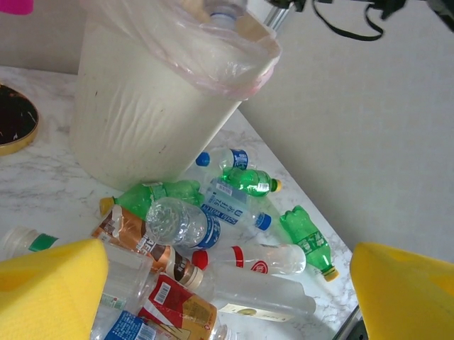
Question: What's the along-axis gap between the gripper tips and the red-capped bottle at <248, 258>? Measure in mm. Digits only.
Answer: 253

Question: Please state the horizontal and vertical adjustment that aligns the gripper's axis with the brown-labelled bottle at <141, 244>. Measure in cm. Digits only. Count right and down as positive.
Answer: [-11, 19]

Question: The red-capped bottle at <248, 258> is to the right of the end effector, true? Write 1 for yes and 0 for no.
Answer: 1

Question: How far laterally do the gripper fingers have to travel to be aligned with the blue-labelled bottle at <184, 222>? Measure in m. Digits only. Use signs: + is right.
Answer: -0.06

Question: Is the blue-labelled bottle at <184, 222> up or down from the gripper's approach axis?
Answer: down

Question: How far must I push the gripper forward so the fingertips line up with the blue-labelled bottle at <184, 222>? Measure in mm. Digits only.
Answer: 201

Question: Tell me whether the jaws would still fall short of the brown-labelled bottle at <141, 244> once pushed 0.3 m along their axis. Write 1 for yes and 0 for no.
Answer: 0

